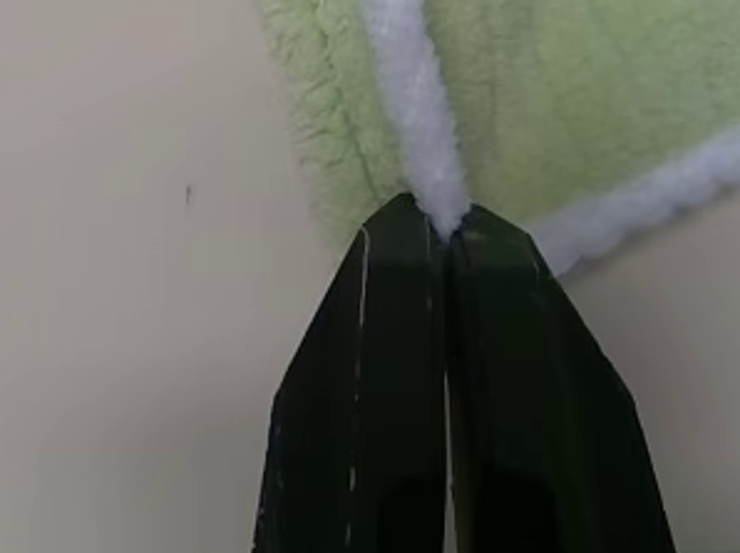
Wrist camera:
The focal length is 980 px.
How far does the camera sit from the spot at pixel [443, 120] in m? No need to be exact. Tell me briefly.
Looks like 0.13 m.
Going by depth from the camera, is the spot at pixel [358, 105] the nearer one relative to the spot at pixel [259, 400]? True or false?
True.
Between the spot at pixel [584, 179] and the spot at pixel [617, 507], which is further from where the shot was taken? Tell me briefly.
The spot at pixel [584, 179] is deeper.
